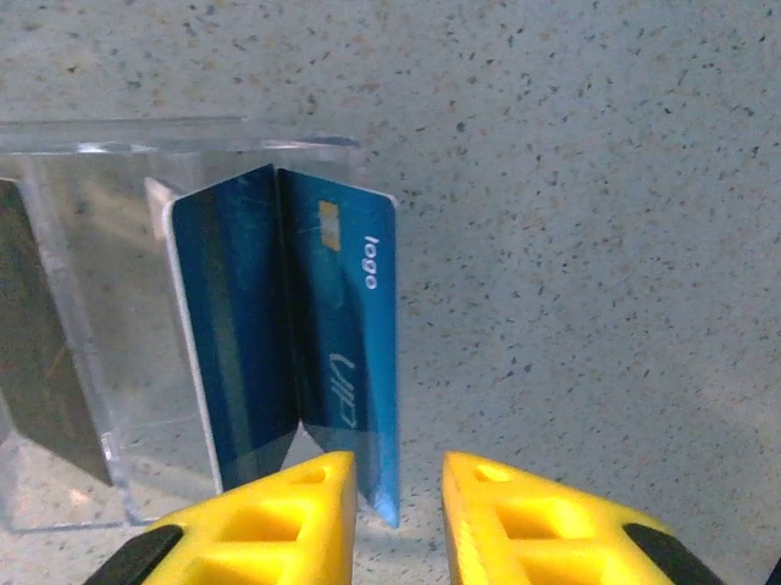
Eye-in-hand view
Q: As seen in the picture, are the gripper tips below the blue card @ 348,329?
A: Yes
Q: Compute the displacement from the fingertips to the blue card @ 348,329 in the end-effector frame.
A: 1.2cm to the left, then 1.5cm up, then 3.1cm forward
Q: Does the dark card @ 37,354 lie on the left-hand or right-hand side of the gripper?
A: Left
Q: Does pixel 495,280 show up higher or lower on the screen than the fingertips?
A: Higher
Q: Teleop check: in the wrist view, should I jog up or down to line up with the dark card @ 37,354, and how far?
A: 0.4cm up
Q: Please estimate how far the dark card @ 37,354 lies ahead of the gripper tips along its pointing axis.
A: 3.7cm
